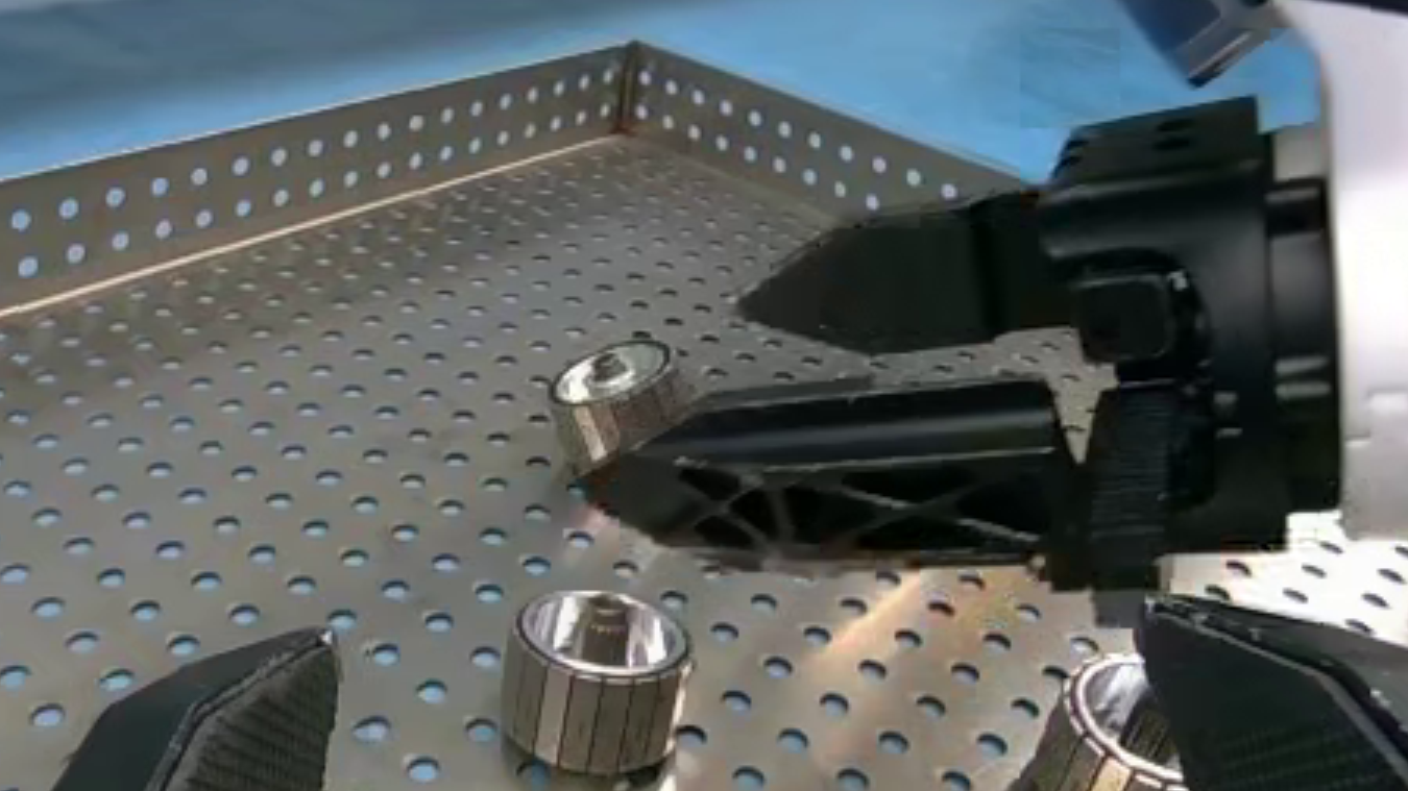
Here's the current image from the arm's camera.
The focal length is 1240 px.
A gripper closing on the metal roller seen at (x=596, y=673) needs an opening of about 3.5 cm.
Seen from the camera, the metal roller seen at (x=596, y=673) lies at a depth of 22.8 cm.
